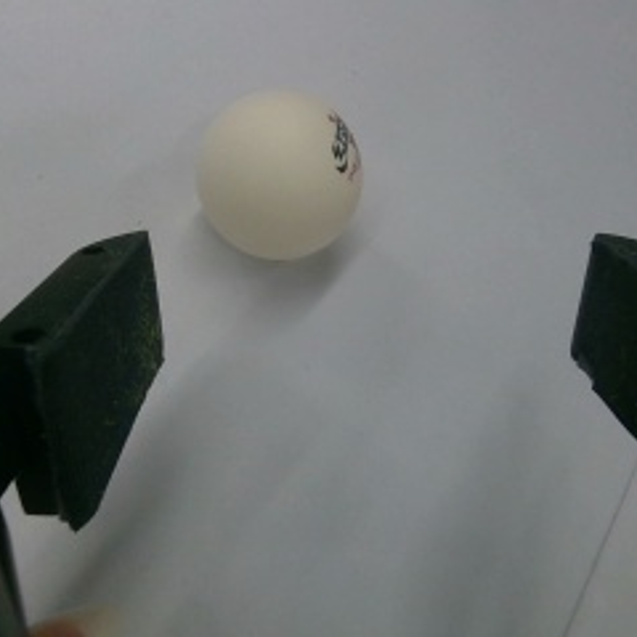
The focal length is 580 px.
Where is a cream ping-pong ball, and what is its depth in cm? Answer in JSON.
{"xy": [280, 179], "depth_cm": 12.3}
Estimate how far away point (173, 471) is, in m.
0.123
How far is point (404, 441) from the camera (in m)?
0.139
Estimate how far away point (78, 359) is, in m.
0.077
